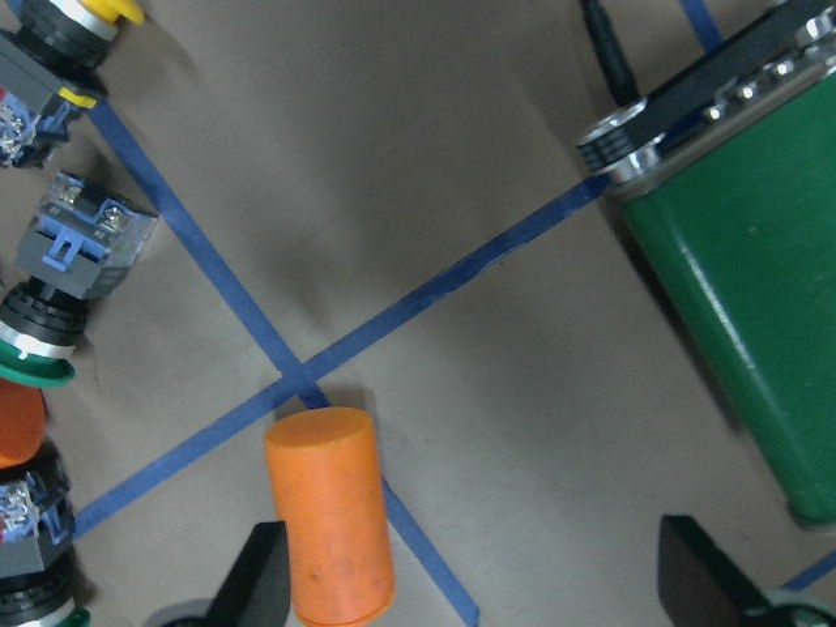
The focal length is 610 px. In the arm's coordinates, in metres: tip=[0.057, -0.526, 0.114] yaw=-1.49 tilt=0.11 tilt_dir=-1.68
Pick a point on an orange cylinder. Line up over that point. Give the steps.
Orange cylinder: at (323, 466)
Spot straight below the gripper: (421, 405)
Gap right in the picture ≈ -0.043 m
Gap up in the picture ≈ -0.011 m
Picture right, in the arm's axes = (cos(yaw), sin(yaw)) = (cos(-1.49), sin(-1.49)) = (0.081, -0.997)
Picture up, in the arm's axes = (-sin(yaw), cos(yaw)) = (0.997, 0.081)
Move = gap right · picture right + gap up · picture up = -0.043 · (0.081, -0.997) + (-0.011) · (0.997, 0.081) = (-0.014, 0.042) m
Goal = tip + move = (0.057, -0.526) + (-0.014, 0.042) = (0.043, -0.484) m
Distance to move = √((-0.014)² + 0.042²) = 0.044 m
Already lined up (within 0.02 m)? 0.044 ≥ 0.02, so no
